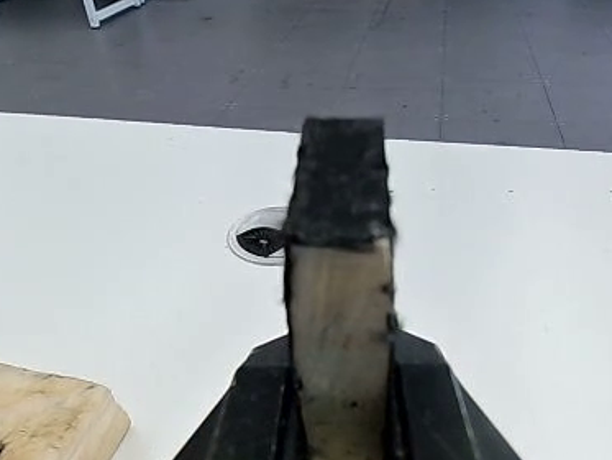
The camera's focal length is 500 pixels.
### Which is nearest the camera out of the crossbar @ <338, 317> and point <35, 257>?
The crossbar @ <338, 317>, it seems.

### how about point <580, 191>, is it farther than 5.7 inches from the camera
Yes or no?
Yes.

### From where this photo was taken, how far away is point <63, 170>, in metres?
Depth: 0.365 metres.

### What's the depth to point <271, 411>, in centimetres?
6.8 centimetres, roughly.

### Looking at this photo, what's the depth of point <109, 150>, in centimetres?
Roughly 38.4 centimetres.

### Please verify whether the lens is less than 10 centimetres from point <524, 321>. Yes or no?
No.

